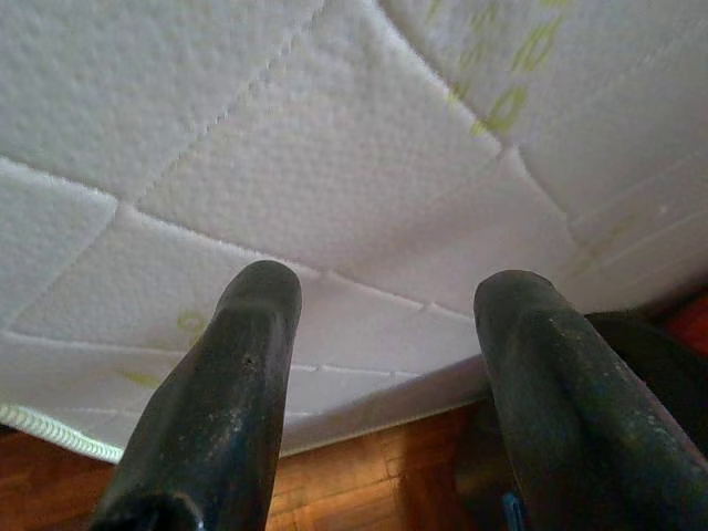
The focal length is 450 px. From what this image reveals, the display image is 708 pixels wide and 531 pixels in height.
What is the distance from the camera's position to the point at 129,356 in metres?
0.235

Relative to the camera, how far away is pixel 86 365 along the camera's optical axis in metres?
0.233

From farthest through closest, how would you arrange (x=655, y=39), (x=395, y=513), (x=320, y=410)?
1. (x=395, y=513)
2. (x=320, y=410)
3. (x=655, y=39)

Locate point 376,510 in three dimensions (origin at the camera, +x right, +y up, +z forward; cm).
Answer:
(2.8, -35.5, 64.7)

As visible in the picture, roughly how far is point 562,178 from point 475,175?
50 mm

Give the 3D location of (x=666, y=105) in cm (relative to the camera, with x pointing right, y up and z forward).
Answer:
(12.4, 6.4, 17.9)

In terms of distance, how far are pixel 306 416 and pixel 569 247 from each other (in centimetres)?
31.4

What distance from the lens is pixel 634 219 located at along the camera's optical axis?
0.270m

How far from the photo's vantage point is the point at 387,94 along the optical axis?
0.437 feet

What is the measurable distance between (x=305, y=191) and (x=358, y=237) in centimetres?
4.1

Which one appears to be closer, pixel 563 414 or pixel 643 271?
pixel 563 414

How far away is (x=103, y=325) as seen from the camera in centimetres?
20.2

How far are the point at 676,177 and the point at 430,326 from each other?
172 mm

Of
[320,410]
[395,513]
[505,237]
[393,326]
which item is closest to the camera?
[505,237]

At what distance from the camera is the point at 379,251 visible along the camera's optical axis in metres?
0.208

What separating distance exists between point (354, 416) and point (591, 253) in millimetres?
352

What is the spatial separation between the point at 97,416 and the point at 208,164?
0.250 meters

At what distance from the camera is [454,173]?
0.174 m

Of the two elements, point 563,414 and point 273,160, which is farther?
point 273,160

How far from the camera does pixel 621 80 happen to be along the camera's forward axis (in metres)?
0.158

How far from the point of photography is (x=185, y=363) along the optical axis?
0.213 feet

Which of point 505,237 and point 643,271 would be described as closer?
point 505,237

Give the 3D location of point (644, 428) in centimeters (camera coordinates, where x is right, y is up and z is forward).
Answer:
(3.6, -2.1, 5.6)
